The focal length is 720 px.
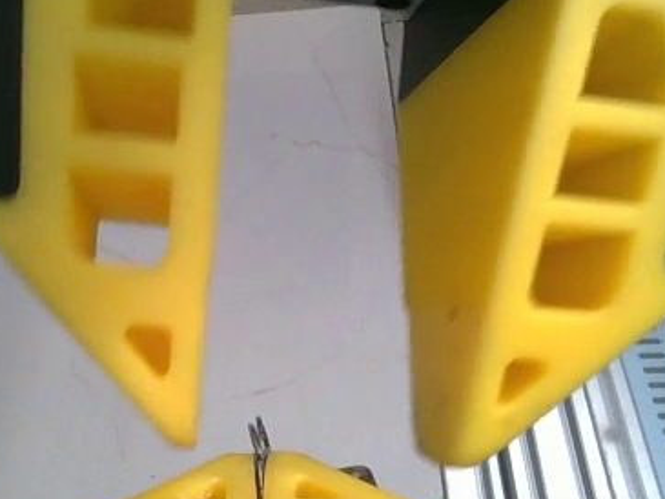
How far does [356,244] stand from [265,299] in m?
0.088

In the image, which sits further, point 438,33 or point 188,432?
point 438,33

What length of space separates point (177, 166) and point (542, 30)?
0.133ft

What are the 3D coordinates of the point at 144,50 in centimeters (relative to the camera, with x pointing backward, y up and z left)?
(-6.7, 1.9, 1.8)

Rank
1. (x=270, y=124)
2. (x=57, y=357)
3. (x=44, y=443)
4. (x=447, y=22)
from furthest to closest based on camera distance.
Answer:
(x=270, y=124) > (x=57, y=357) > (x=44, y=443) > (x=447, y=22)

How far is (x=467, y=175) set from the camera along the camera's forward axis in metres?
0.092

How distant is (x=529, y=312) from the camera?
8.2 centimetres

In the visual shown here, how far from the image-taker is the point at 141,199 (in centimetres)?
7.6

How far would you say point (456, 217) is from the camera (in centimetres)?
9.4

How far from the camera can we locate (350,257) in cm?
58.5

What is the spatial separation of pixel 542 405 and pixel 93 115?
60mm

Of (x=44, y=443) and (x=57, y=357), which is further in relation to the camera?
(x=57, y=357)

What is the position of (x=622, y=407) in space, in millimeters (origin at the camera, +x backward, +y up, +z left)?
(-512, -106, -195)

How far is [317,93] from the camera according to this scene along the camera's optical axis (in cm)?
68.8

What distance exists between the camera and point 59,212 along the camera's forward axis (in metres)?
0.071

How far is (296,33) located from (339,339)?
35.4cm

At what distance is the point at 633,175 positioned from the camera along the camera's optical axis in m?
0.081

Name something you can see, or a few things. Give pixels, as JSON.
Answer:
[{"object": "thin silvery wire", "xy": [259, 443]}]
